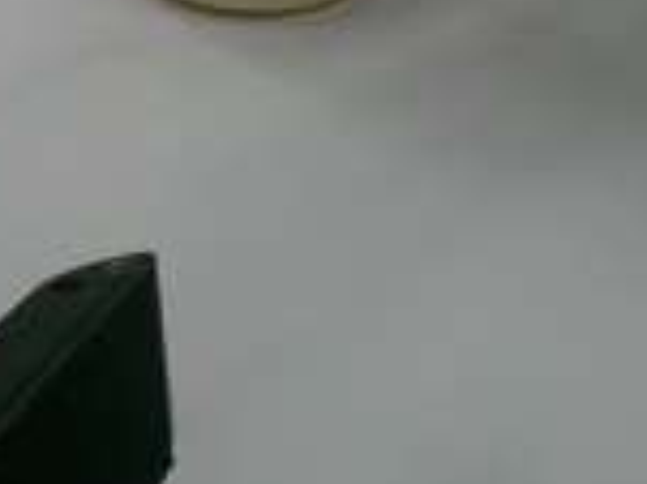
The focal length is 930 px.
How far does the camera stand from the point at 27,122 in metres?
0.294

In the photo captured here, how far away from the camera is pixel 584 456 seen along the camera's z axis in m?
0.212

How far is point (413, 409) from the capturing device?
221mm

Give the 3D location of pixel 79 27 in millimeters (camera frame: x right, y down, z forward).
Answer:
(-83, -74, 335)

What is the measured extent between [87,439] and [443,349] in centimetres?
16.0

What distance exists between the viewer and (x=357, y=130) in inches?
11.80

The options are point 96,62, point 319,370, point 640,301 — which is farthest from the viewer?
point 96,62

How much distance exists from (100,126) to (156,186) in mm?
34

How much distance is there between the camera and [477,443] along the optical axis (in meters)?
0.214

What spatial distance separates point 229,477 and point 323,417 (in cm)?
2.6

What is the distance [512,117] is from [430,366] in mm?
114

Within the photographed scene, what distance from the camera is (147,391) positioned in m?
0.097

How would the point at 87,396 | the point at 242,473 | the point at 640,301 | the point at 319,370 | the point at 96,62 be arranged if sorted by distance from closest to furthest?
the point at 87,396, the point at 242,473, the point at 319,370, the point at 640,301, the point at 96,62

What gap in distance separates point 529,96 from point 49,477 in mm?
270

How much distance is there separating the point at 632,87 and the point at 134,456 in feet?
0.907

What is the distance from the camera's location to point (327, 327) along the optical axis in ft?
0.783

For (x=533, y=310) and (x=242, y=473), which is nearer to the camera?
(x=242, y=473)

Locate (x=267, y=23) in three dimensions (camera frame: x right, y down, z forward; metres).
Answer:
(-0.019, -0.080, 0.344)

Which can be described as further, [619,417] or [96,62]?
[96,62]

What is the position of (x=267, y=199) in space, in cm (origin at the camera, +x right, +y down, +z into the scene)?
(-1.5, -1.2, 27.3)

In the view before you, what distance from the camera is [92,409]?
84mm

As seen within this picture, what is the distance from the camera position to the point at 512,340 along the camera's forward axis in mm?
238

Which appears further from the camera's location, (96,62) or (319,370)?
(96,62)
